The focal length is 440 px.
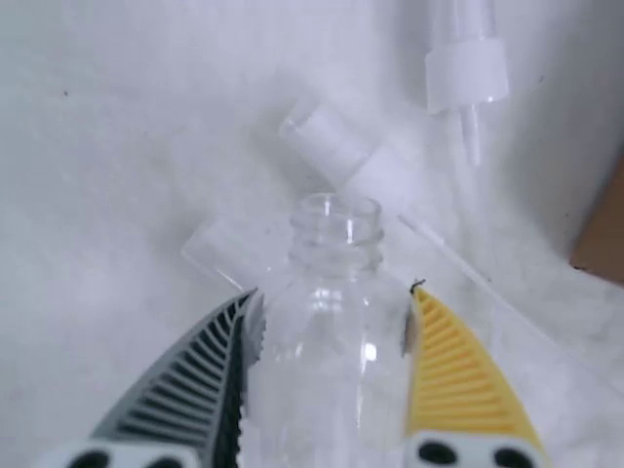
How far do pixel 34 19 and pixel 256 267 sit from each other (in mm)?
101

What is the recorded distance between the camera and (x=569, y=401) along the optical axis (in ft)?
0.500

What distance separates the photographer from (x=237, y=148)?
13.9cm

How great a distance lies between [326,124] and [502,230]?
6.7 cm

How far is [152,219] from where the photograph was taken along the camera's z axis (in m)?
0.142

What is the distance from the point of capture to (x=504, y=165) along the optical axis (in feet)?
0.462

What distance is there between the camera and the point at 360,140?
13.8 centimetres

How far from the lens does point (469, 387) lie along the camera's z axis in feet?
0.364

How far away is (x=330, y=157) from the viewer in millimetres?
138

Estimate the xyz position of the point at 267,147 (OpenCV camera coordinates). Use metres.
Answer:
(-0.015, -0.028, 0.139)

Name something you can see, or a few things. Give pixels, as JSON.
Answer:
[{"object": "uncapped clear bottle", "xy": [331, 361]}]

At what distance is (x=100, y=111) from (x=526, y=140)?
0.439 feet

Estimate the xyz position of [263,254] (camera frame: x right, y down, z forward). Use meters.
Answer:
(-0.016, 0.006, 0.142)

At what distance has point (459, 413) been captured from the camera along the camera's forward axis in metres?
0.103

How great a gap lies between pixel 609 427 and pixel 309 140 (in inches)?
5.72
